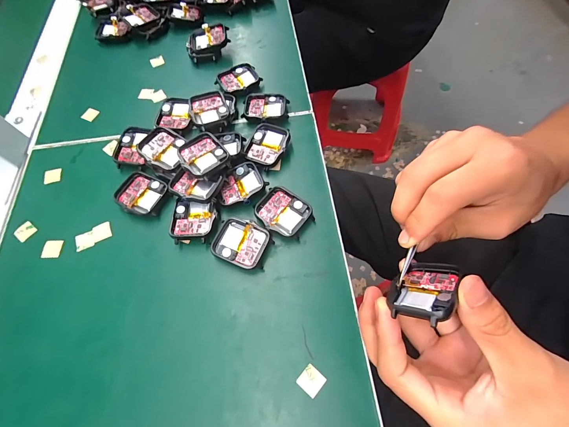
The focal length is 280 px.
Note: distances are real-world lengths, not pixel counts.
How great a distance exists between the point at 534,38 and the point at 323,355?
1.77 metres

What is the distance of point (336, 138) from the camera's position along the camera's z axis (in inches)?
40.81

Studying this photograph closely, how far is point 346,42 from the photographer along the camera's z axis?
634 millimetres

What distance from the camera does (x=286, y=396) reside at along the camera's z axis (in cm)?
19.4

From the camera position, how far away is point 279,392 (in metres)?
0.20

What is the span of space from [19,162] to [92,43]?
0.608 ft

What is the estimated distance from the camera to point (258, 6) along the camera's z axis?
0.38 meters

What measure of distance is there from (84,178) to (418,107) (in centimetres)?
143.7

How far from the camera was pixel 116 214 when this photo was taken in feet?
0.84

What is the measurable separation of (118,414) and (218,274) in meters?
0.11

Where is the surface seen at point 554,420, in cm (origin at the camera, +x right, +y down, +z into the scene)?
(13.4, 10.3, 14.1)

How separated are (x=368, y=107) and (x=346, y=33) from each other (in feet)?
2.30

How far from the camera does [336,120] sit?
1.25 meters

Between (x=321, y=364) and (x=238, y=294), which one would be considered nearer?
(x=321, y=364)

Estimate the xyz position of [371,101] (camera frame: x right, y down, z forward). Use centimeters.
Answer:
(39.2, -50.8, 127.9)

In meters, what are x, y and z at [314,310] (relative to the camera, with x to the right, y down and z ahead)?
(0.023, 0.074, 0.215)

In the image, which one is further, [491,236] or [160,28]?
[160,28]

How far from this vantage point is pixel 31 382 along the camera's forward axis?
201 mm

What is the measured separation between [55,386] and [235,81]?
0.31 meters

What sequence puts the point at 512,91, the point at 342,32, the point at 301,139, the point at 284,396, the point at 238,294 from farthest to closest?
the point at 512,91, the point at 342,32, the point at 301,139, the point at 238,294, the point at 284,396

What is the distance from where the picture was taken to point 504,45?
1270 millimetres

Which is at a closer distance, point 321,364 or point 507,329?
point 507,329

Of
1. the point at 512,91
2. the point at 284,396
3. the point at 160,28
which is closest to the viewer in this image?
the point at 284,396
